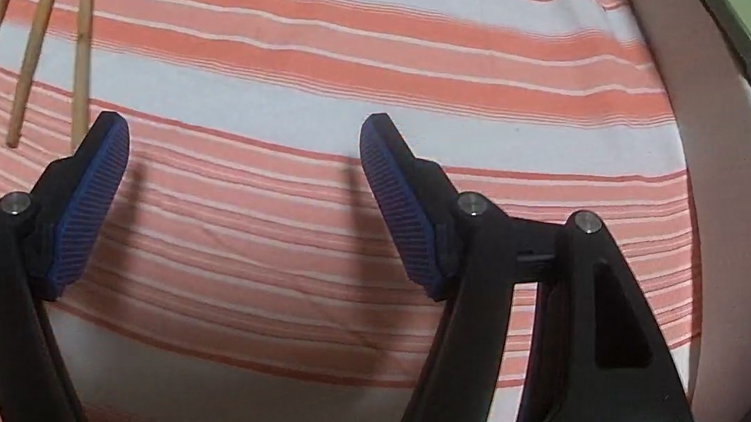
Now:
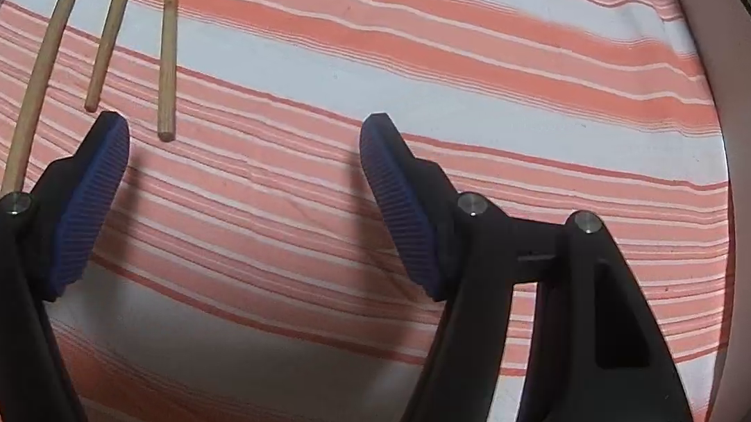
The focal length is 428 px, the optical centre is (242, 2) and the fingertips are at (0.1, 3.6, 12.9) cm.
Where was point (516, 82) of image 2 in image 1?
[441, 91]
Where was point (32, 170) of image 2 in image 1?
out of view
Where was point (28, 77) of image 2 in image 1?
out of view
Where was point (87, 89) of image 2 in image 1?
[8, 125]
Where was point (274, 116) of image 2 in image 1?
[181, 143]
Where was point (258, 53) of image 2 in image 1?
[169, 80]
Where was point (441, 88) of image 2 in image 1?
[357, 103]
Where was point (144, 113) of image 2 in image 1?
[60, 146]
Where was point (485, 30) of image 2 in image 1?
[407, 39]
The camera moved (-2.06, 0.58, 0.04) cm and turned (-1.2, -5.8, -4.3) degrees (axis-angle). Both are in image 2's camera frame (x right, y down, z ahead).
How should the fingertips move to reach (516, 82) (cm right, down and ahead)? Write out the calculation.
Match in image 1: (441, 91)
Lens distortion: too large to triangulate
Estimated depth ≈ 15.1 cm
Right of the camera ≈ 11.5 cm
Down from the camera ≈ 3.4 cm
From the fingertips = (right, down, depth) − fingertips = (11.5, 3.4, 15.1) − (0.1, 3.6, 12.9) = (11.4, -0.2, 2.2) cm
Would closing now pinch that exact spot? no
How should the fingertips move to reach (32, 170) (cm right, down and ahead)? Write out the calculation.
Match in image 1: out of view, so can't triangulate
Estimated depth ≈ 13.3 cm
Right of the camera ≈ -7.6 cm
Down from the camera ≈ 6.1 cm
From the fingertips = (right, down, depth) − fingertips = (-7.6, 6.1, 13.3) − (0.1, 3.6, 12.9) = (-7.7, 2.5, 0.4) cm
Would closing now pinch that exact spot? no
